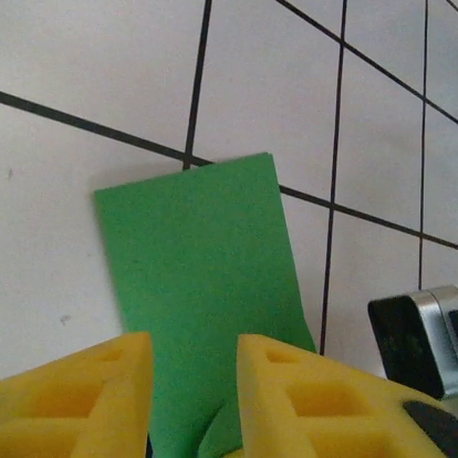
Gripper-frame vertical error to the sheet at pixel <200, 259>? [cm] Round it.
3 down
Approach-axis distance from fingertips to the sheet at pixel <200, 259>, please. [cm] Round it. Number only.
8
